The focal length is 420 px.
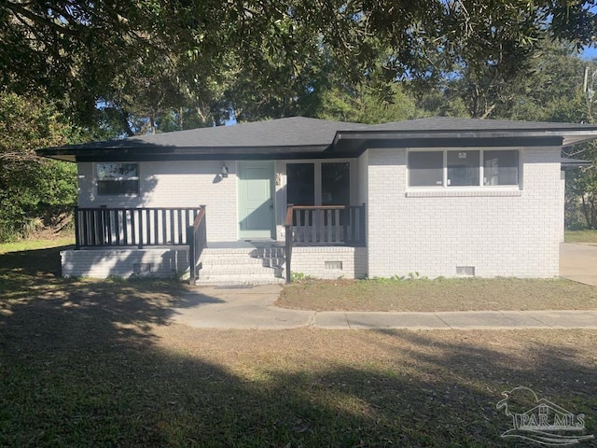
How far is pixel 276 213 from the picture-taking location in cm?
1138

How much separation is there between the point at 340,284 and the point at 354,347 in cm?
395

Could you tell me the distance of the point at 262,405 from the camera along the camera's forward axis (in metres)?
3.46

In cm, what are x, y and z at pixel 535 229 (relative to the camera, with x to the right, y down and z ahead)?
(504, 11, 892)

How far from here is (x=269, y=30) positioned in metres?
5.29

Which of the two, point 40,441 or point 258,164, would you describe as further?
point 258,164

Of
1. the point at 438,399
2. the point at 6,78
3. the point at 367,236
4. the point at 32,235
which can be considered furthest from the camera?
the point at 32,235

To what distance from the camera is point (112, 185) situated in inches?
442

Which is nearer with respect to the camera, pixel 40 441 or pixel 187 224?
pixel 40 441

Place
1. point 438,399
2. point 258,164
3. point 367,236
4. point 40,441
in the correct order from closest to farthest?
point 40,441 → point 438,399 → point 367,236 → point 258,164

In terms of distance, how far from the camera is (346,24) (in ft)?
18.3

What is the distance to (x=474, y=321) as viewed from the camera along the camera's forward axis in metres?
5.99

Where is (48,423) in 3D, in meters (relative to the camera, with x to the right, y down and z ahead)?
(-1.90, 1.51, 3.18)

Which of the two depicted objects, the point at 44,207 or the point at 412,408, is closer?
the point at 412,408

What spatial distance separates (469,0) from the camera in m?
4.47

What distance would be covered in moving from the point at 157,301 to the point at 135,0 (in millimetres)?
4756

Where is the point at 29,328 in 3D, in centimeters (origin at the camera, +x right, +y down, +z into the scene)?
(-359, 139, 561)

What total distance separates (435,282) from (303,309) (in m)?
3.35

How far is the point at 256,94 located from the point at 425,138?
1609cm

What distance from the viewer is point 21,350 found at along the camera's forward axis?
476 centimetres

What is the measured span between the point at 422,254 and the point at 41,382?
7305mm

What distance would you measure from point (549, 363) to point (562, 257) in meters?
9.79

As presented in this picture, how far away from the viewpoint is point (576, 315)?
20.6 ft
